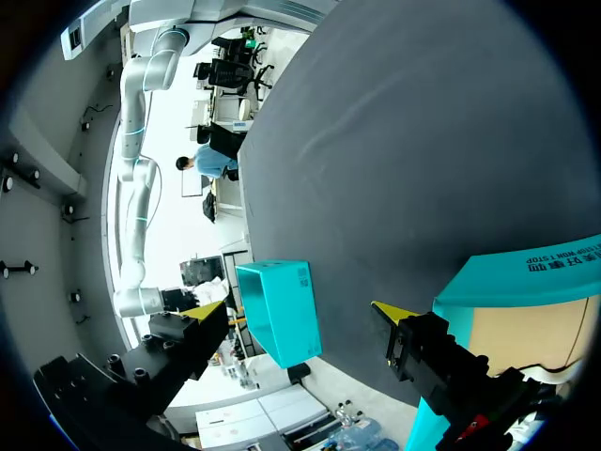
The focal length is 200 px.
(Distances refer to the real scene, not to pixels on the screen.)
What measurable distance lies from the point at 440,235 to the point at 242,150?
1.063m

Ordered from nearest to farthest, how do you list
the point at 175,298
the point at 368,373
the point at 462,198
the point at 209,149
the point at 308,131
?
1. the point at 462,198
2. the point at 368,373
3. the point at 308,131
4. the point at 175,298
5. the point at 209,149

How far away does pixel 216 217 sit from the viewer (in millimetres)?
3014

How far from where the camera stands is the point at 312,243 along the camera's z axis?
51.4 centimetres

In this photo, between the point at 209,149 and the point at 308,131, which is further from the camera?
the point at 209,149

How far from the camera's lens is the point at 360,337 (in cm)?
38.1

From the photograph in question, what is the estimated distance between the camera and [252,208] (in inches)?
37.61

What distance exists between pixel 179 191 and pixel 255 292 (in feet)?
9.100

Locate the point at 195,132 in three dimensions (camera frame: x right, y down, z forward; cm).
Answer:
(-187.6, -177.3, 295.1)

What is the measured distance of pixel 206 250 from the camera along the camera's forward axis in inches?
113.49

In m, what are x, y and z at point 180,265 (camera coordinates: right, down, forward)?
(-1.644, 0.490, 2.388)

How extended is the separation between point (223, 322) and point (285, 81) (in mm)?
708

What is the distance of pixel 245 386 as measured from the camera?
2448 millimetres

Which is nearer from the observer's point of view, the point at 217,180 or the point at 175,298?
the point at 175,298

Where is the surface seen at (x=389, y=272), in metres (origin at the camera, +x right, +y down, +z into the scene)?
(0.156, 0.073, 0.311)

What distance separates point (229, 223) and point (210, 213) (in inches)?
17.36

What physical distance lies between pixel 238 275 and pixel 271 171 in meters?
0.444

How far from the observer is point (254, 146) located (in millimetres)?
851

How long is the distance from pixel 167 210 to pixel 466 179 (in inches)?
132.85

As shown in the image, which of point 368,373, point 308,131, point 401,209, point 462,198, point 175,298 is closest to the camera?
point 462,198

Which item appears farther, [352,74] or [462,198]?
[352,74]

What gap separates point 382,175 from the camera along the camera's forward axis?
0.989 feet

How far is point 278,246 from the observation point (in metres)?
0.717
